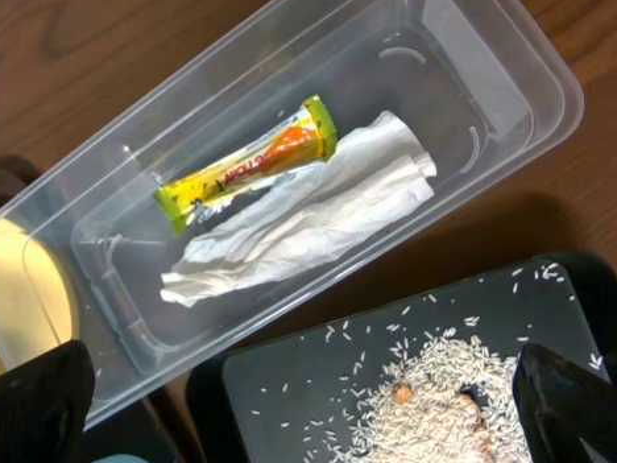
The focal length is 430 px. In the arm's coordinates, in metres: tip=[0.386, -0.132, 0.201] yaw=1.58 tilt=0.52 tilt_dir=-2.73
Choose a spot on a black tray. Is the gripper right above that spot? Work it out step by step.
Black tray: at (570, 313)
Spot straight below the gripper: (365, 286)
Offset right in the picture ≈ 0.130 m
Offset up in the picture ≈ -0.013 m
Picture right, in the arm's axes = (cos(yaw), sin(yaw)) = (cos(1.58), sin(1.58)) = (-0.009, 1.000)
Picture up, in the arm's axes = (-sin(yaw), cos(yaw)) = (-1.000, -0.009)
Move = offset right · picture right + offset up · picture up = 0.130 · (-0.009, 1.000) + (-0.013) · (-1.000, -0.009) = (0.012, 0.130) m
Goal = tip + move = (0.386, -0.132) + (0.012, 0.130) = (0.398, -0.002) m
Distance to move = √(0.012² + 0.130²) = 0.131 m
Lined up (within 0.02 m)? 0.131 ≥ 0.02, so no
